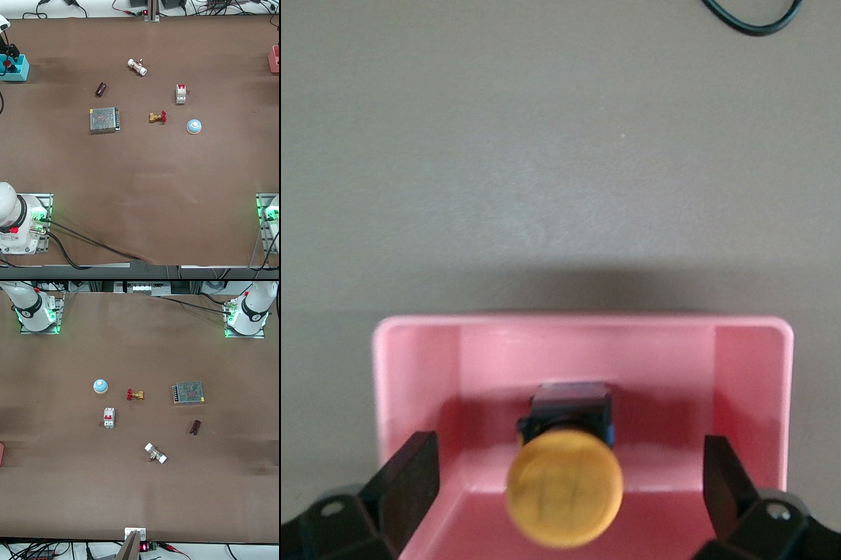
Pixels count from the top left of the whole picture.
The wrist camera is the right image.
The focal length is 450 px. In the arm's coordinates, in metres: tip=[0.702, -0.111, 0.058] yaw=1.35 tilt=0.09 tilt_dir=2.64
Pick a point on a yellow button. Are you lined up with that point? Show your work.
Yellow button: at (564, 487)
Spot straight below the gripper: (575, 445)
Gap right in the image ≈ -0.003 m
Gap up in the image ≈ -0.007 m
Image right, in the arm's axes = (cos(yaw), sin(yaw)) = (cos(1.35), sin(1.35)) = (0.219, 0.976)
Image up, in the arm's axes = (-sin(yaw), cos(yaw)) = (-0.976, 0.219)
Move = gap right × image right + gap up × image up = -0.003 × (0.219, 0.976) + (-0.007) × (-0.976, 0.219) = (0.006, -0.004) m
New position = tip + move = (0.702, -0.111) + (0.006, -0.004) = (0.708, -0.115) m
Length of the move = √(0.006² + (-0.004)²) = 0.007 m
Lined up (within 0.02 m)? 0.007 < 0.02, so yes
